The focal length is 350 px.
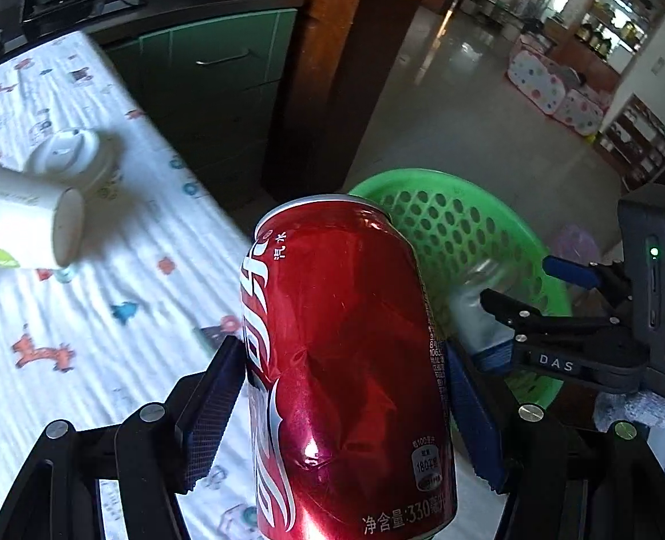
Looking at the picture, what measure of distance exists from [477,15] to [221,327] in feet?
18.64

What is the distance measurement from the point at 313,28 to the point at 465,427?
89.5 centimetres

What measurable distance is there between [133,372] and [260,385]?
0.12 metres

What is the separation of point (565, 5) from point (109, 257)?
16.601 feet

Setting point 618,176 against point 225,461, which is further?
point 618,176

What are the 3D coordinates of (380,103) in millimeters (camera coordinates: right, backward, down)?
(267, -1831, -937)

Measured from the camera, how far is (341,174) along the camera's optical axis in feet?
4.16

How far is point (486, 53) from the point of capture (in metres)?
3.22

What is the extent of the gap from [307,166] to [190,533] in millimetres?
1006

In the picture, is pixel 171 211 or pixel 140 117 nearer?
pixel 171 211

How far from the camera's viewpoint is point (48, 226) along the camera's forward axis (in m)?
0.15

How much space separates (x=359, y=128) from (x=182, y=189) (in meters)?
0.95

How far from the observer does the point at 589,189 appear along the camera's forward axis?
7.029ft

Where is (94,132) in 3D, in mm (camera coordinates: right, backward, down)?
(-198, -227, -109)

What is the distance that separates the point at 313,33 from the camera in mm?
724

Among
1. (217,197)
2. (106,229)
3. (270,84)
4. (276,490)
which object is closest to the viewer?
(276,490)

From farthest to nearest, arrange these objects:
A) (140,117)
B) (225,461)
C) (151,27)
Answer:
(151,27), (140,117), (225,461)

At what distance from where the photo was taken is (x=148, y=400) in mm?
164

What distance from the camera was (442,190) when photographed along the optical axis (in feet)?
1.20

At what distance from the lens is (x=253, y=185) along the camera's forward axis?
44.00 inches

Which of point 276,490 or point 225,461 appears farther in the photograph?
point 225,461

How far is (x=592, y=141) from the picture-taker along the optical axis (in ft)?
9.05

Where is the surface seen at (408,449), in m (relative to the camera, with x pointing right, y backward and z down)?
(0.019, -0.082, 0.047)
